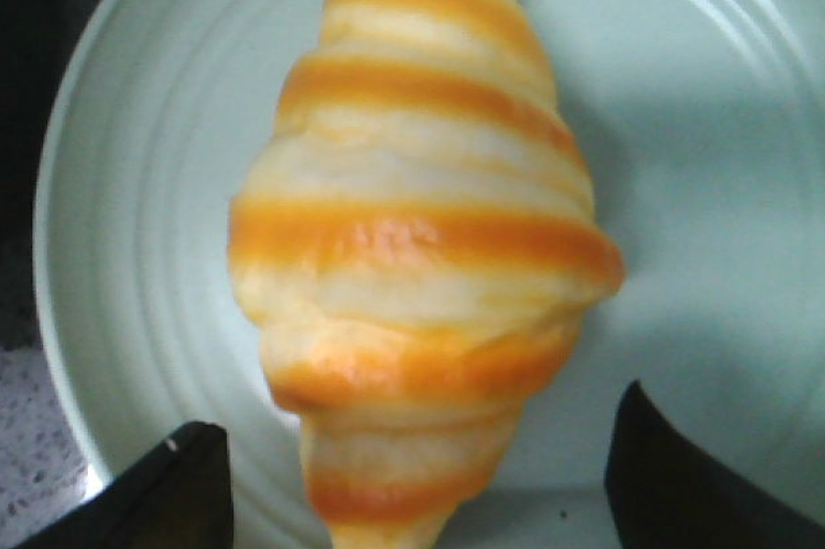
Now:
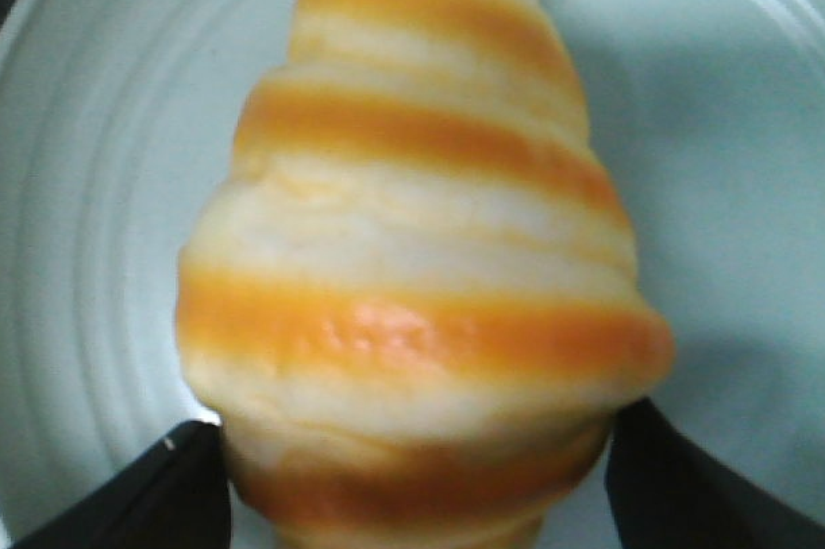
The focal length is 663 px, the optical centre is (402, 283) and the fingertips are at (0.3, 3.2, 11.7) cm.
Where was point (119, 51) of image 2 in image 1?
[178, 44]
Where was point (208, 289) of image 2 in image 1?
[262, 214]
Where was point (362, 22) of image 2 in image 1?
[381, 9]
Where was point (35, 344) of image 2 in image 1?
[105, 284]
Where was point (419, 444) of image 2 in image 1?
[426, 325]
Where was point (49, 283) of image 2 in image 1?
[116, 235]
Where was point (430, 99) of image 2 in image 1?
[435, 64]
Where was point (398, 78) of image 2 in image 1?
[411, 50]
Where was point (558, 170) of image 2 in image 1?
[532, 121]
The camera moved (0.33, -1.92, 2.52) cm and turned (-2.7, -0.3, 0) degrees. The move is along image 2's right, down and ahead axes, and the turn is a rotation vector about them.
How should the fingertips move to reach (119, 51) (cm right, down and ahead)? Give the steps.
Match in image 1: (178, 44)
Lens distortion: small
Corrected for the turn = (178, 44) rotated by (2.7, 0.3, 0) degrees = (178, 9)
Shift in x = 178 - 119 = 59 px
Pixels from centre = 178 - 402 = -224 px
Depth = (focal length * move right - pixels from centre * move ahead) / shift = (663 * 0.33 - (-224) * 2.52) / 59 = (218.79 - (-564.48)) / 59 = 783.27 / 59 = 13.3 cm
Right of the camera = (x - centre x) * depth / focal length = (119 - 402) * 13.3 / 663 = -5.7 cm
Down from the camera = (y - centre y) * depth / focal length = (51 - 283) * 13.3 / 663 = -4.7 cm
Offset = (right, down, depth) - fingertips = (-5.7, -4.7, 13.3) - (0.3, 3.2, 11.7) = (-6.0, -7.9, 1.6) cm
If I closed now, would that point be between the fingertips? no
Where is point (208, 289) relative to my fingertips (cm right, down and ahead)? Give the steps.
Match in image 1: (262, 214)
Lens distortion: small
Corrected for the turn = (262, 214) rotated by (2.7, 0.3, 0) degrees = (265, 182)
Shift in y = 182 - 289 = -107 px
Pixels from centre = 182 - 283 = -101 px
Depth = (focal length * move down - pixels from centre * move ahead) / shift = (663 * (-1.92) - (-101) * 2.52) / (-107) = (-1272.96 - (-254.52)) / (-107) = -1018.44 / (-107) = 9.5 cm
Right of the camera = (x - centre x) * depth / focal length = (208 - 402) * 9.5 / 663 = -2.8 cm
Down from the camera = (y - centre y) * depth / focal length = (289 - 283) * 9.5 / 663 = 0.1 cm
Offset = (right, down, depth) - fingertips = (-2.8, 0.1, 9.5) - (0.3, 3.2, 11.7) = (-3.1, -3.1, -2.2) cm
If I closed now, would that point be between the fingertips? no
